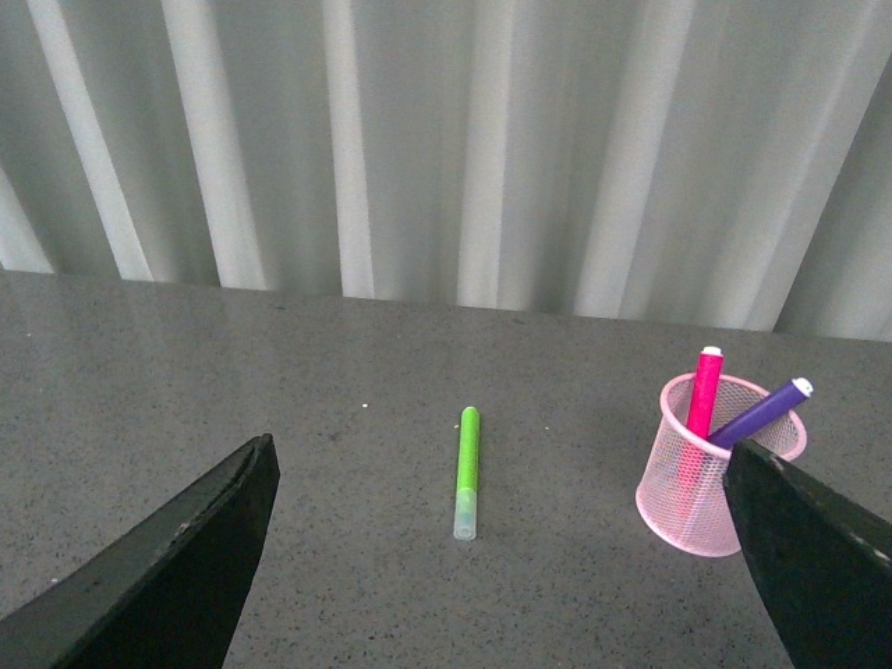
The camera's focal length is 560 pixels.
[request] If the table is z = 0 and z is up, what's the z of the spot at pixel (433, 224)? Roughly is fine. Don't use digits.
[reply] nine centimetres
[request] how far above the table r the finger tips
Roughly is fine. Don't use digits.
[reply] twenty-five centimetres
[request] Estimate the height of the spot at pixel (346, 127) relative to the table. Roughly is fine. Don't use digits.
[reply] twenty-one centimetres
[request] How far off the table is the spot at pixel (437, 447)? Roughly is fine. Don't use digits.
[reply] zero centimetres
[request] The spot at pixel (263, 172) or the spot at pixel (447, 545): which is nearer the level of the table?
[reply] the spot at pixel (447, 545)
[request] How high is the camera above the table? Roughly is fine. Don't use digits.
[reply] thirty-two centimetres
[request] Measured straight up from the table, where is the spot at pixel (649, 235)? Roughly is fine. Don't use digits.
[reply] eleven centimetres
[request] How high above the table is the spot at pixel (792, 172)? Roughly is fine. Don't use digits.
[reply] nineteen centimetres
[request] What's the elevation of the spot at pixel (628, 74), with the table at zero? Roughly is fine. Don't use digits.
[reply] twenty-seven centimetres
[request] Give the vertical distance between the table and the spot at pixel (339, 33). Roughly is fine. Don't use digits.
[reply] twenty-nine centimetres
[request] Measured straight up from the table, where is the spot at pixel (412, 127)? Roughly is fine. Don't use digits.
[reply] twenty centimetres
